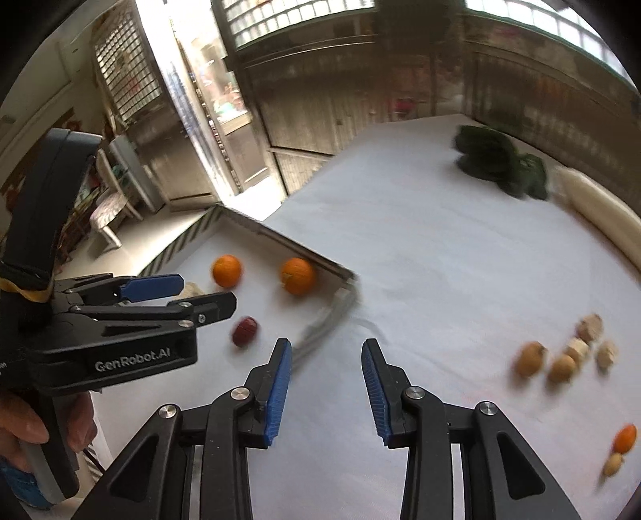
What's the length of the vector from the point at 165,342 to the point at 293,235? In mm, please.
Answer: 214 mm
i need the depth for the point at 260,393
In mm, please.
Answer: 79 mm
Is the point at 165,342 or is the point at 359,212 the farther one from the camera?
Answer: the point at 359,212
Check which of the point at 269,233 and the point at 241,401 is farther from the camera.
Answer: the point at 269,233
What margin of depth does the point at 439,149 have over the point at 293,235? In mm, please.
Answer: 69 mm
How far does the point at 269,233 sit from the point at 260,393? In mm, please.
Answer: 189 mm
